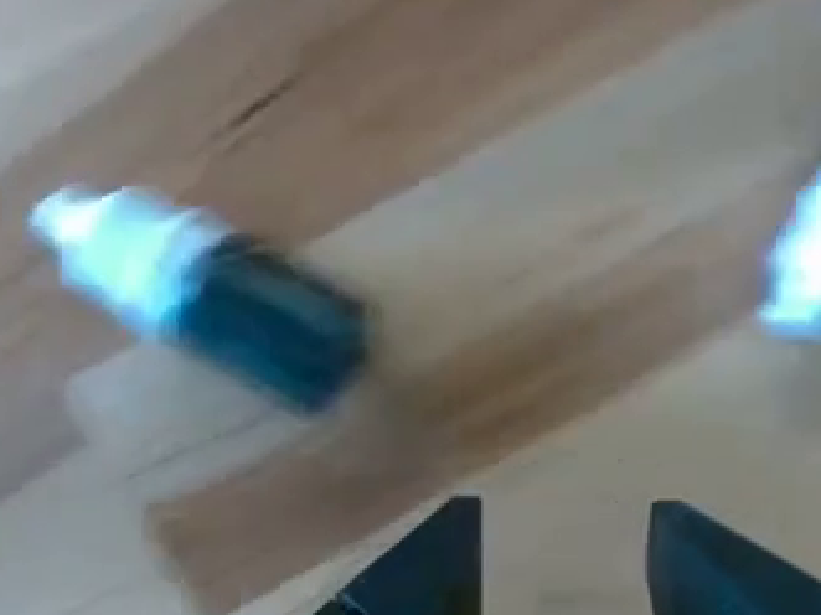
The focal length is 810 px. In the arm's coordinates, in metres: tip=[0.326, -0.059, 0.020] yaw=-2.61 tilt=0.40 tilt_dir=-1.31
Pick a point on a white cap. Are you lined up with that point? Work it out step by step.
White cap: at (127, 241)
Where the gripper would land: (557, 526)
Offset right in the image: about -0.061 m
Offset up in the image: about 0.040 m
Image right, in the arm's axes = (cos(yaw), sin(yaw)) = (cos(-2.61), sin(-2.61)) = (-0.862, -0.507)
Image up, in the arm's axes = (-sin(yaw), cos(yaw)) = (0.507, -0.862)
Move = offset right * image right + offset up * image up = -0.061 * (-0.862, -0.507) + 0.040 * (0.507, -0.862) = (0.073, -0.004) m
Goal = tip + move = (0.326, -0.059) + (0.073, -0.004) = (0.399, -0.063) m
Distance to move = sqrt(0.073^2 + (-0.004)^2) = 0.073 m
Lined up (within 0.02 m)? 0.073 >= 0.02, so no
